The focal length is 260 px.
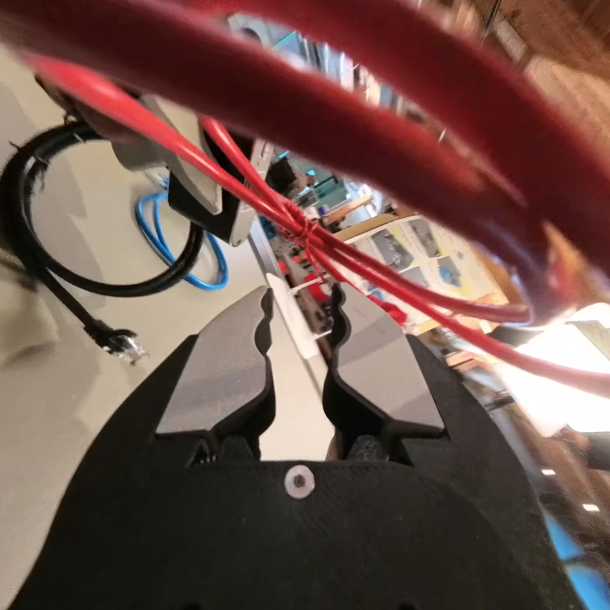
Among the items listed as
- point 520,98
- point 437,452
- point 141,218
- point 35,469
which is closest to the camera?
point 520,98

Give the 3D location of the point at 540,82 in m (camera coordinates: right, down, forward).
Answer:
(1.857, -1.752, 2.015)

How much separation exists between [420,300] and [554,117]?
0.322ft

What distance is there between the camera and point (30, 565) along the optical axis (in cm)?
10.5

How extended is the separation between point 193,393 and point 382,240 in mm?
700

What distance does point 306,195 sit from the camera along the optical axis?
4.02 metres

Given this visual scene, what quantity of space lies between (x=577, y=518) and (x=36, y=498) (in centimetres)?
818.3

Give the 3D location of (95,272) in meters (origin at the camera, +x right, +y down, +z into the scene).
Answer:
(-0.160, -0.025, 0.196)

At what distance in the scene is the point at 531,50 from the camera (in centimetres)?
197.1

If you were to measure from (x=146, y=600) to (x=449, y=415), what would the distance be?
0.224ft

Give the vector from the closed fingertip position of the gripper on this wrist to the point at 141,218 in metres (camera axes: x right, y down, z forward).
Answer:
(-0.170, -0.082, 0.124)

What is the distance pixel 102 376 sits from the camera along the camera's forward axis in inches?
6.52

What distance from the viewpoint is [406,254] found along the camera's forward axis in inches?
27.13

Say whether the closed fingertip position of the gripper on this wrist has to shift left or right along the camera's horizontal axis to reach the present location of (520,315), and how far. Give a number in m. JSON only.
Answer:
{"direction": "right", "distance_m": 0.066}

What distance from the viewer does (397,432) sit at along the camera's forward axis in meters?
0.06

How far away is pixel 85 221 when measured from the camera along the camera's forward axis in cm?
20.9

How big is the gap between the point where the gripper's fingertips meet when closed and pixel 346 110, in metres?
0.11

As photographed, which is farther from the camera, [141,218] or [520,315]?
[141,218]

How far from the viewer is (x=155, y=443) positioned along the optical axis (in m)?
0.06

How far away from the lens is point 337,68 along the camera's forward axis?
497.2 cm

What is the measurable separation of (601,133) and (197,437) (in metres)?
3.04

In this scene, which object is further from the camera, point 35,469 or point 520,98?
point 35,469

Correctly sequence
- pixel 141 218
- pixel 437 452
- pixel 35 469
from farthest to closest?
pixel 141 218
pixel 35 469
pixel 437 452

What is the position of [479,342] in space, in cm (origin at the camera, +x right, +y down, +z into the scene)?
(7.6, 1.6, 11.1)

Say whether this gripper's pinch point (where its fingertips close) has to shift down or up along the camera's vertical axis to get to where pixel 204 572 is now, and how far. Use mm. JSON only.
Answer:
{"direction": "down", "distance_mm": 50}

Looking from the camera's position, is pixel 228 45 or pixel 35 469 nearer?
pixel 228 45

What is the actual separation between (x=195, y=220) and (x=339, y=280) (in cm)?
9.7
